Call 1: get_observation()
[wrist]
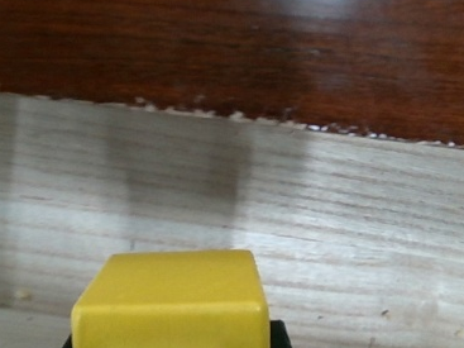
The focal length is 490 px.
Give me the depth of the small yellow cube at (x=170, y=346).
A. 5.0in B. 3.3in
A.
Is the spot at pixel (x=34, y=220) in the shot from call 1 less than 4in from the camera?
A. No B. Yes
A.
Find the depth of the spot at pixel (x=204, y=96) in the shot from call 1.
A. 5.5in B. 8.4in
A.
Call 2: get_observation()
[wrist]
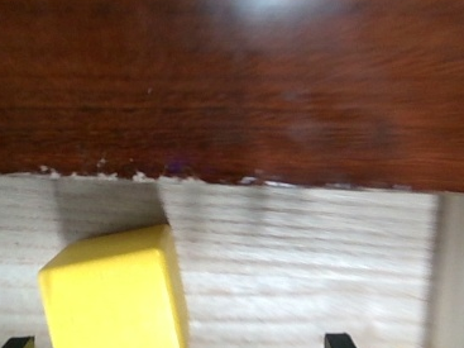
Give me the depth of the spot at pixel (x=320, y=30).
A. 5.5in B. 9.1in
A.
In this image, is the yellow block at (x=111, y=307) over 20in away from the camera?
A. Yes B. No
B.
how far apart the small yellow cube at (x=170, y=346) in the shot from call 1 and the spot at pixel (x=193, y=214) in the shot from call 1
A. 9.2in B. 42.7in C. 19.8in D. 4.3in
D.
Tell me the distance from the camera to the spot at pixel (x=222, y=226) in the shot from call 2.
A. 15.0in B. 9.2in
B.
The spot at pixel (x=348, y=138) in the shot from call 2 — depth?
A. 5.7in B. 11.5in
A.
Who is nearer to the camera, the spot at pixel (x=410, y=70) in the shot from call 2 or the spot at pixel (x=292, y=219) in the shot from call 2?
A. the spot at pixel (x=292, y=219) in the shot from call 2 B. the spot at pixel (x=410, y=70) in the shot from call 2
B.
